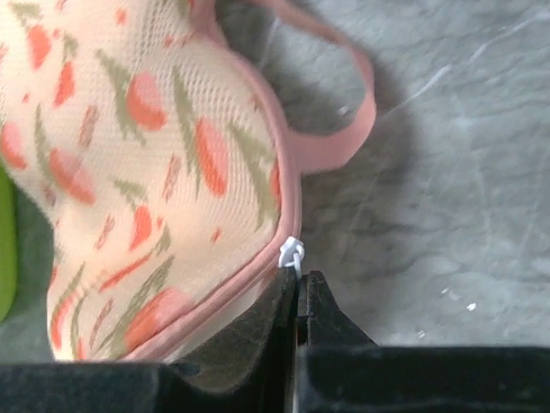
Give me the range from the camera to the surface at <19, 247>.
Approximately 36.7 centimeters.

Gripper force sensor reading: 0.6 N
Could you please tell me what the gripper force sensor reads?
The gripper force sensor reads 0.6 N.

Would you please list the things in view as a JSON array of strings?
["patterned fabric item with pink trim", "pink loop strap", "dark gripper", "green object", "grey marbled surface"]

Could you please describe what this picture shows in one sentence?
A dark gripper is at the edge of a cream fabric item with a red and green floral pattern and pink trim, lying on a grey marbled surface.

